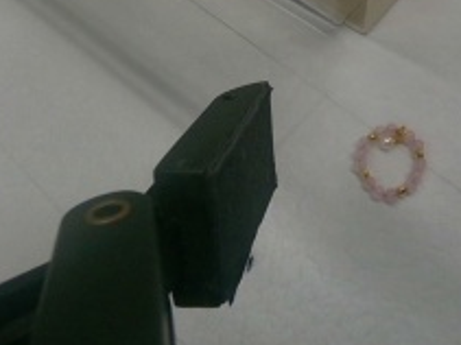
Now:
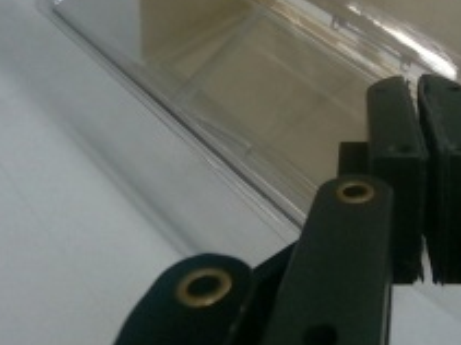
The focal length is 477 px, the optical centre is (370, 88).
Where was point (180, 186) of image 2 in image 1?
out of view
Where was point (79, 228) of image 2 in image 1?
out of view
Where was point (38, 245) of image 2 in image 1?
out of view
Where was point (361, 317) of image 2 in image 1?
on the gripper
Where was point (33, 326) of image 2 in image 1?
out of view
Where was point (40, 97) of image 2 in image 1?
out of view
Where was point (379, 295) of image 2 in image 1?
on the gripper
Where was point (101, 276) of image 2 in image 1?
out of view
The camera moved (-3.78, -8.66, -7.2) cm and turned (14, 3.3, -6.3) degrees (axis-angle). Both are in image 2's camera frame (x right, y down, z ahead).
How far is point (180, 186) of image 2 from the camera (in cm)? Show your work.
Match in image 1: out of view, so can't triangulate
Depth by eye: about 30.1 cm
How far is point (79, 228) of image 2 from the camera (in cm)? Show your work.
Match in image 1: out of view, so can't triangulate
Depth by eye: about 27.9 cm
